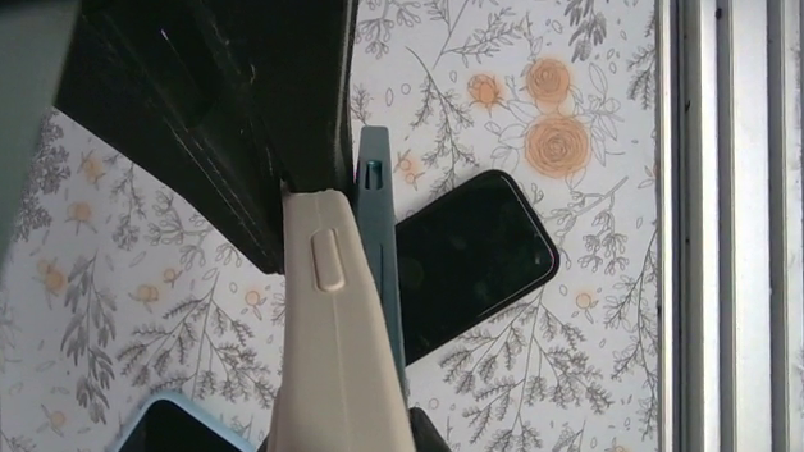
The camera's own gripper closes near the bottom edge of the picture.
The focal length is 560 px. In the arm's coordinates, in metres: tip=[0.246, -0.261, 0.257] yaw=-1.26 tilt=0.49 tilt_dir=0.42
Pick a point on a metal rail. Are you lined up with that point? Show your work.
Metal rail: at (743, 241)
Spot straight below the gripper: (376, 317)
Gap right in the image ≈ 0.222 m
Gap up in the image ≈ 0.042 m
Image right, in the arm's axes = (cos(yaw), sin(yaw)) = (cos(-1.26), sin(-1.26)) = (0.306, -0.952)
Image up, in the arm's axes = (-sin(yaw), cos(yaw)) = (0.952, 0.306)
Move = gap right × image right + gap up × image up = 0.222 × (0.306, -0.952) + 0.042 × (0.952, 0.306) = (0.108, -0.198) m
Target = tip + move = (0.246, -0.261) + (0.108, -0.198) = (0.354, -0.459) m
Length of the move = √(0.108² + (-0.198)²) = 0.226 m
Lined up (within 0.02 m)? 0.226 ≥ 0.02, so no
